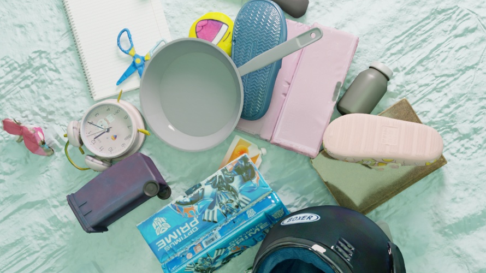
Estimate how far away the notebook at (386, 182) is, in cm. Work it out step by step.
Opposite edges: (325, 184), (421, 123)
Physical span across the line of sight ≈ 21.1 cm
Apparent span = sqrt((421 - 325)^2 + (184 - 123)^2) = 114 px
Focal length ≈ 500 px
Distance = focal length * physical span / apparent span = 500 * 21.1 / 114 = 92.5 cm
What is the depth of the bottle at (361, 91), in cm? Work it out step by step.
Opposite edges: (382, 63), (343, 115)
Physical span across the line of sight ≈ 11.7 cm
Apparent span = sqrt((382 - 343)^2 + (115 - 63)^2) = 65 px
Distance = focal length * physical span / apparent span = 500 * 11.7 / 65 = 90.0 cm
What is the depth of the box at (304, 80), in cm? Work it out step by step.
Opposite edges: (319, 24), (274, 144)
Physical span across the line of sight ≈ 23.4 cm
Apparent span = sqrt((319 - 274)^2 + (144 - 24)^2) = 128 px
Distance = focal length * physical span / apparent span = 500 * 23.4 / 128 = 91.4 cm
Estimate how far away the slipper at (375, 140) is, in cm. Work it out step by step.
Opposite edges: (324, 132), (441, 154)
Physical span across the line of sight ≈ 20.6 cm
Apparent span = sqrt((441 - 324)^2 + (154 - 132)^2) = 119 px
Distance = focal length * physical span / apparent span = 500 * 20.6 / 119 = 86.6 cm
